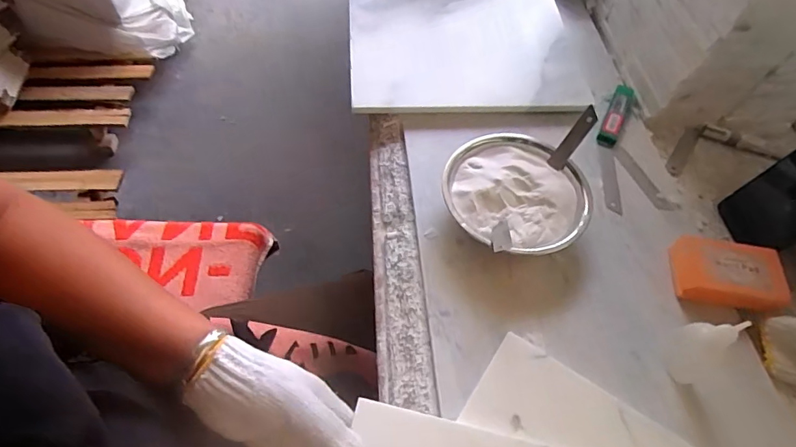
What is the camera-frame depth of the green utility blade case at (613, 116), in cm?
61.1
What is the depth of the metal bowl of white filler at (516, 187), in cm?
51.5
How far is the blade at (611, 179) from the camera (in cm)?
56.9
